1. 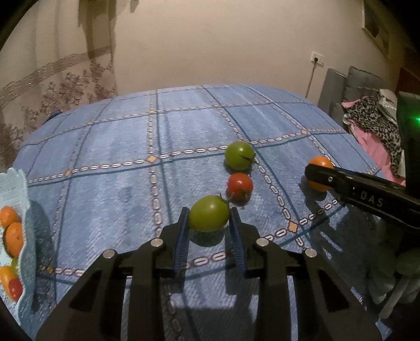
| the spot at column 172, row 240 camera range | 78 mm |
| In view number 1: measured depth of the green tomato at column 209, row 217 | 105 mm |
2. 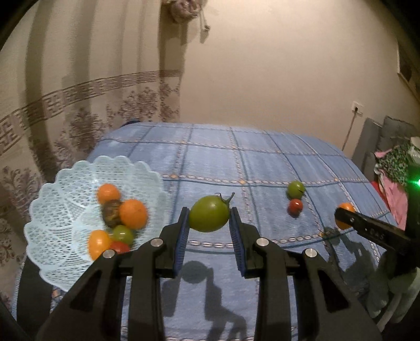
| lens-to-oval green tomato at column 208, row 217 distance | 104 mm |
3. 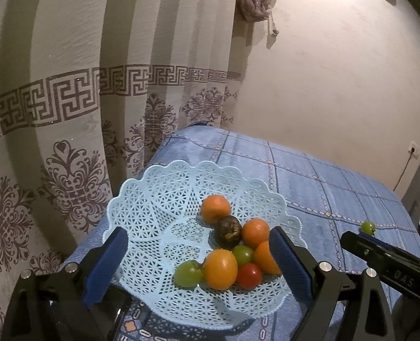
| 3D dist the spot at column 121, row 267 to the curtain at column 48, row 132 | 151 mm |
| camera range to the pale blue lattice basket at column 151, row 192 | 225 mm |
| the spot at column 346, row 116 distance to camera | 912 mm |
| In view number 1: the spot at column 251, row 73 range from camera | 939 mm |
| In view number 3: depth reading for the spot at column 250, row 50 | 929 mm |
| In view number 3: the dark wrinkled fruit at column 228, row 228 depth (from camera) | 202 mm |
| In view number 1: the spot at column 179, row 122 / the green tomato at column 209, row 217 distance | 184 mm |
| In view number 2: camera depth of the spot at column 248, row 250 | 71 mm |
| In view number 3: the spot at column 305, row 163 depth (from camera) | 463 mm |
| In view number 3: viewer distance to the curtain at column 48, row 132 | 129 mm |
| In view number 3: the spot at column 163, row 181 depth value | 241 mm |
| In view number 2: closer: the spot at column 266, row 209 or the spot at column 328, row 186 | The spot at column 266, row 209 |
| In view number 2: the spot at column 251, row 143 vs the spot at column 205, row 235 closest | The spot at column 205, row 235 |
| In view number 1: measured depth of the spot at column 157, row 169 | 179 mm |
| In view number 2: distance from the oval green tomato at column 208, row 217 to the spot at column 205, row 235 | 112 mm |
